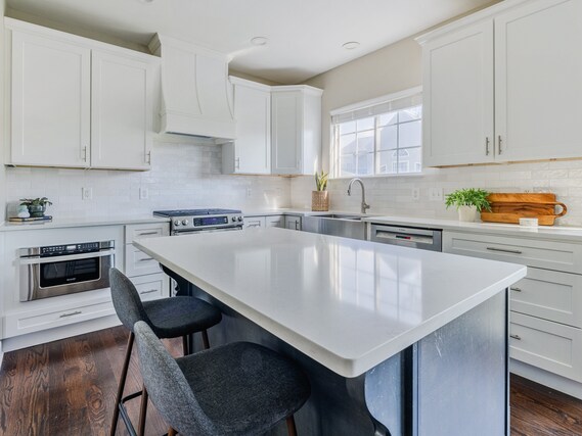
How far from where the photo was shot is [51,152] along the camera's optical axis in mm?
2708

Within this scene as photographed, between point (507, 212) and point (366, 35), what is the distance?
82.3 inches

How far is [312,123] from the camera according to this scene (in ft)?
14.0

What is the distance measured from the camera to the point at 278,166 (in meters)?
4.23

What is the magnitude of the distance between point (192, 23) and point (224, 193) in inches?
73.4

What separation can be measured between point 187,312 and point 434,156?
2351 millimetres

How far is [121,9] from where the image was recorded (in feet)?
9.10

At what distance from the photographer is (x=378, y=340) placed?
0.60 m

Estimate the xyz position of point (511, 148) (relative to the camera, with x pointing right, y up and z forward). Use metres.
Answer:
(1.54, 0.49, 2.42)

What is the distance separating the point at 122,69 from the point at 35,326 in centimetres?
229

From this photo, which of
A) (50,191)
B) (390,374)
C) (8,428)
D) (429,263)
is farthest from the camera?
(50,191)

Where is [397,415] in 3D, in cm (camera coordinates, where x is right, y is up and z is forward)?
(25, -46, 80)

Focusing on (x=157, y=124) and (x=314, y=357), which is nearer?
(x=314, y=357)

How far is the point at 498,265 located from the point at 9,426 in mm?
2366

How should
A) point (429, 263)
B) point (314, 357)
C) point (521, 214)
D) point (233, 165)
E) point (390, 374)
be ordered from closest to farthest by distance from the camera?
point (314, 357), point (390, 374), point (429, 263), point (521, 214), point (233, 165)

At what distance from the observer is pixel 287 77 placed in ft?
14.8

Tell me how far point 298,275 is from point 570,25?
8.01 feet

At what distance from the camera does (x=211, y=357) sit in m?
1.06

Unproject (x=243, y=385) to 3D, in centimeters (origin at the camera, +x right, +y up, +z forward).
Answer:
(-13, -46, 92)

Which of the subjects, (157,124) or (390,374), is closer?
(390,374)

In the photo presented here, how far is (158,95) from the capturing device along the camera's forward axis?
129 inches

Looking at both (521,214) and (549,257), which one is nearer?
(549,257)

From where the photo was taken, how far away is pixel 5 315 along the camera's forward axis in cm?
237
